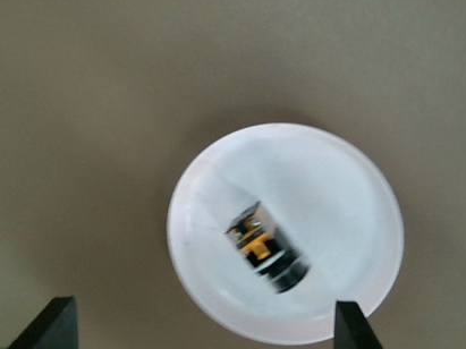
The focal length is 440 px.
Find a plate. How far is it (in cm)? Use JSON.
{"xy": [335, 206], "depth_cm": 34.8}
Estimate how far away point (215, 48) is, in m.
0.35
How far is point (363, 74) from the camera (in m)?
0.33
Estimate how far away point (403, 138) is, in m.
0.33
